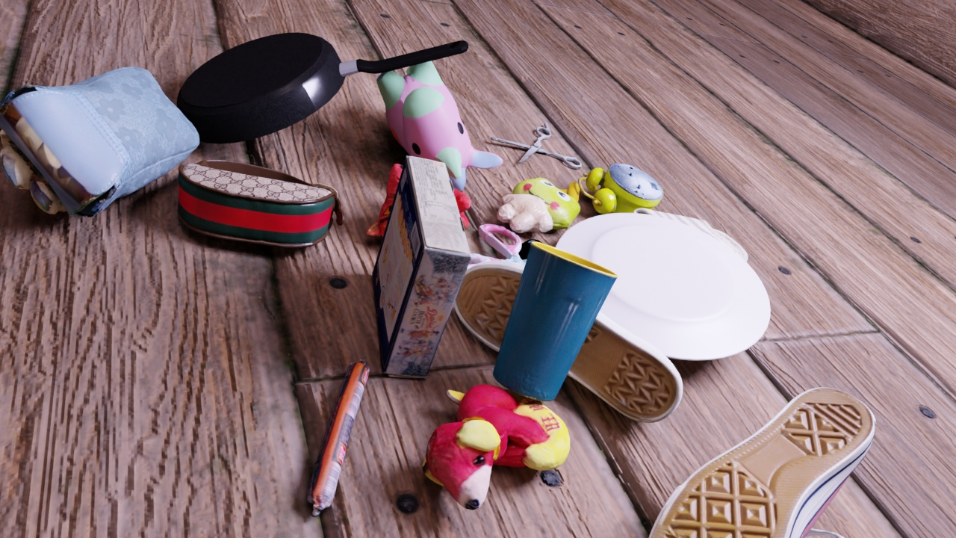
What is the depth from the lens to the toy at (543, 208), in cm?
85.6
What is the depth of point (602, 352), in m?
0.621
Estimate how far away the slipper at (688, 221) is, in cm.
86.4
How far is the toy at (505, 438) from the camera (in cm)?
54.9
